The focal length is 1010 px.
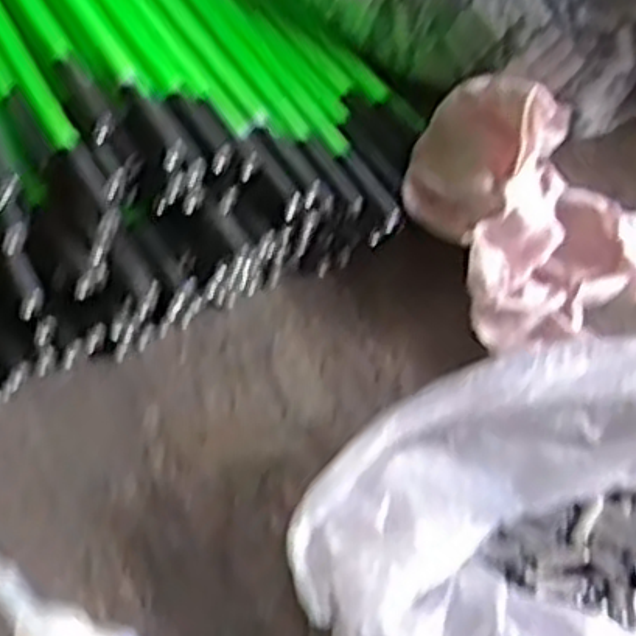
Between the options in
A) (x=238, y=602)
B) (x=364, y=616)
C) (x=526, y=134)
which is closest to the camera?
(x=364, y=616)

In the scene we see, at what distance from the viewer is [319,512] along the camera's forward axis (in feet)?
1.035

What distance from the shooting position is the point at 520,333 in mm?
383

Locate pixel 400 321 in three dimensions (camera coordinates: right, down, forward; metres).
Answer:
(0.032, 0.002, 0.396)

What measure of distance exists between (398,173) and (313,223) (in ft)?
0.145

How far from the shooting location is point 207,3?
0.451m

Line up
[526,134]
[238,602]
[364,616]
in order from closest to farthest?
1. [364,616]
2. [238,602]
3. [526,134]

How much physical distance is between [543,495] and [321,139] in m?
0.171

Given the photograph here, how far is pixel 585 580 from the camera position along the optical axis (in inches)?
12.47

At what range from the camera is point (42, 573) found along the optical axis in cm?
33.8

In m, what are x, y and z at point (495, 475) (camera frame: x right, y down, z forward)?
(0.058, 0.051, 0.323)

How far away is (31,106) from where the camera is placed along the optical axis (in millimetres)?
380

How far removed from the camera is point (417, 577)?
12.01 inches

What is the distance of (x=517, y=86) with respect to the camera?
384mm

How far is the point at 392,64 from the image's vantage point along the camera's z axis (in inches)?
17.78

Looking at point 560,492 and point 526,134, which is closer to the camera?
point 560,492

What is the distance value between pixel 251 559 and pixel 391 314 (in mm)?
114

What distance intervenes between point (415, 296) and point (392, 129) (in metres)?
0.071

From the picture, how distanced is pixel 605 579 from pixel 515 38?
0.718 ft

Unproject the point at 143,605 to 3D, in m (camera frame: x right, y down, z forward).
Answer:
(-0.058, 0.096, 0.331)

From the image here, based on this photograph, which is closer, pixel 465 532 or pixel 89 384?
pixel 465 532

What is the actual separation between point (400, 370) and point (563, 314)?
0.065 meters
